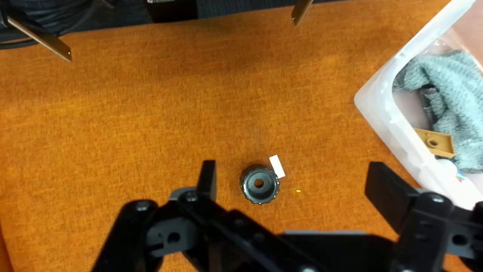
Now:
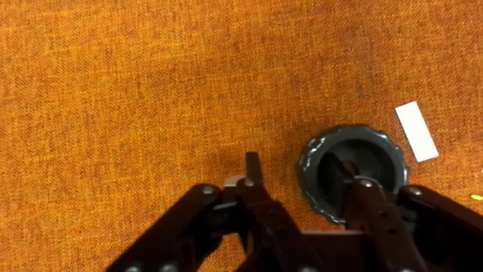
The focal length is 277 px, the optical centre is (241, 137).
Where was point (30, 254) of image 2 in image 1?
hidden
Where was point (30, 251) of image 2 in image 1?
hidden
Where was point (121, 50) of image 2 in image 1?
[152, 134]
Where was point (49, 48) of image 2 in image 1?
[118, 133]
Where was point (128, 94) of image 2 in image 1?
[157, 154]
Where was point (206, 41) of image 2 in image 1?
[191, 130]
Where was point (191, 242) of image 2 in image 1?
on the gripper
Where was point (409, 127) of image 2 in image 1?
[274, 164]
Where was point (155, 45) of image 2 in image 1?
[168, 132]
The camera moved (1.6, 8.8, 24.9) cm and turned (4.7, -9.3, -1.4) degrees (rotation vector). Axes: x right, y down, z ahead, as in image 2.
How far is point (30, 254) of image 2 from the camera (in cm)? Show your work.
Match in image 1: hidden, so can't triangulate
Estimated depth ≈ 18.2 cm
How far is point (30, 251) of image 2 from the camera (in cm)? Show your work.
Match in image 1: hidden, so can't triangulate
Estimated depth ≈ 18.2 cm
